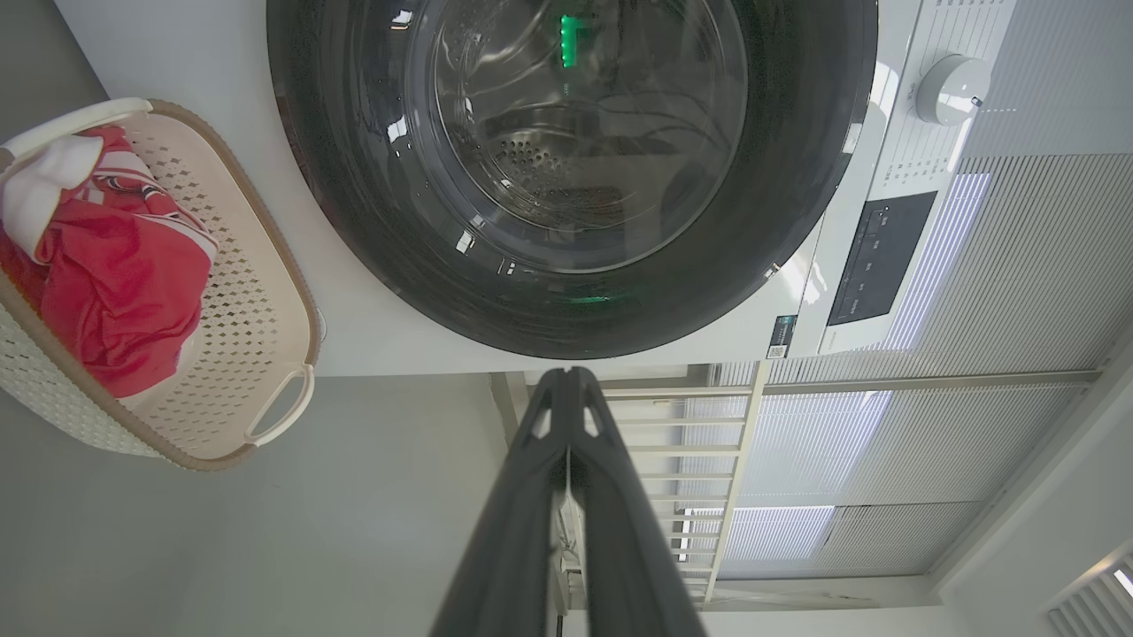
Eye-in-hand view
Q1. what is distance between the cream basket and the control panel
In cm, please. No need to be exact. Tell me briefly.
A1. approx 72 cm

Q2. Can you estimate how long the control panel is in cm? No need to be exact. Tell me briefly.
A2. Estimated 15 cm.

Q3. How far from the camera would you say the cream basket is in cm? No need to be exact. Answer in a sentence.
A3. I'd estimate 50 cm.

